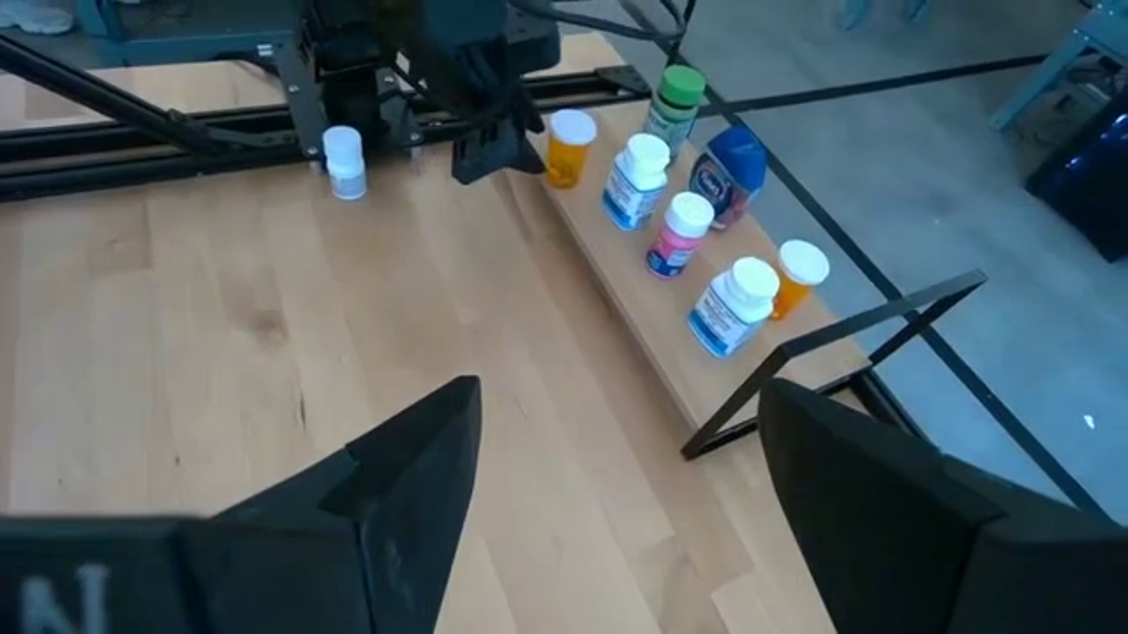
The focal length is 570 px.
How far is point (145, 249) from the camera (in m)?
0.509
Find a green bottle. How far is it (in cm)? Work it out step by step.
Position in the image: (675, 106)
Edges: (651, 103), (694, 118)
Size in pixels = sqrt((694 - 651)**2 + (118 - 103)**2) = 46 px
Actual size ~ 4.8 cm
Distance from the camera = focal length * actual size / size in pixels = 570 * 4.8 / 46 = 59.5 cm
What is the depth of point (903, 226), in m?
2.128
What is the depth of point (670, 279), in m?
0.545
